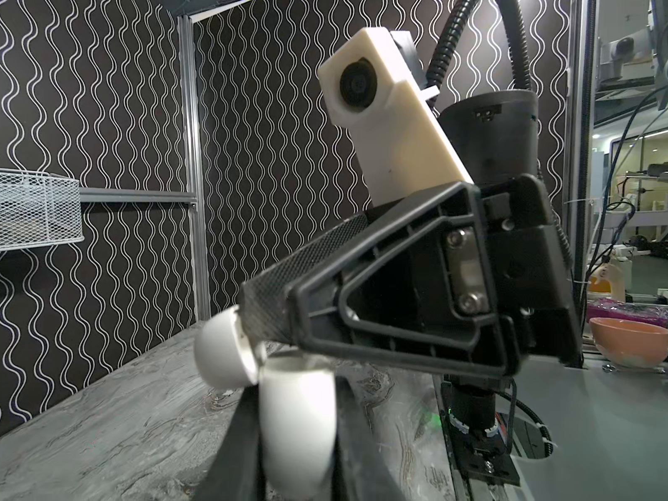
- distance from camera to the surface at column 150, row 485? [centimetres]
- 37.4 centimetres.
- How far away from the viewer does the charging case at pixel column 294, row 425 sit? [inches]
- 2.5 inches.
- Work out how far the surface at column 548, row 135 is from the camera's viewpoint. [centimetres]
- 67.2 centimetres.
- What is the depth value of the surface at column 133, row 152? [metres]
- 0.699 metres.
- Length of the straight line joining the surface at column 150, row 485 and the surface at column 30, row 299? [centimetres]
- 42.3 centimetres.
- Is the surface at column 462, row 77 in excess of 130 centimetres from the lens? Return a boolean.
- False
